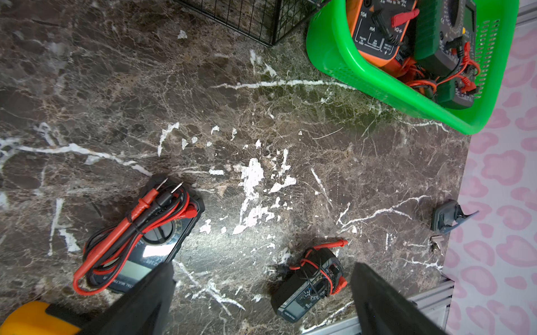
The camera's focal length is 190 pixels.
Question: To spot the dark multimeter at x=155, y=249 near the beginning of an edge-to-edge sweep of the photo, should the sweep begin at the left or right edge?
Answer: left

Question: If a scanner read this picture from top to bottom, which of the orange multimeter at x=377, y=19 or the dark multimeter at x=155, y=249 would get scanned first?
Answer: the orange multimeter

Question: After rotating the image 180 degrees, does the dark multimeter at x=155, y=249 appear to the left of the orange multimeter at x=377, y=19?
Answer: no

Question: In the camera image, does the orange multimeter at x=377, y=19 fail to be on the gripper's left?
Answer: yes

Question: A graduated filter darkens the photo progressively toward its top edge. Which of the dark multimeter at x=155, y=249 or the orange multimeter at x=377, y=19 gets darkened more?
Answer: the orange multimeter

